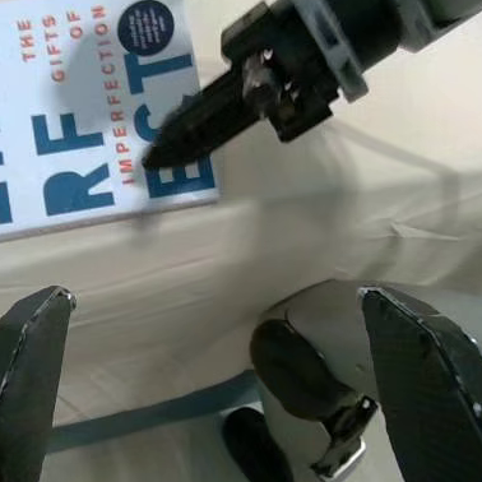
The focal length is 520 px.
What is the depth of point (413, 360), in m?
0.087
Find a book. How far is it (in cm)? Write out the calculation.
Position in the image: (14, 114)
Endpoints: (14, 0), (50, 228)
Size in the image = √((50 - 14)² + (228 - 0)²) = 231 px
Real size ≈ 15.1 cm
Depth = focal length × real size / size in the image = 520 × 15.1 / 231 = 34.0 cm
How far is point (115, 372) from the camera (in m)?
0.398
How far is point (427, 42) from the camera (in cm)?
23.5
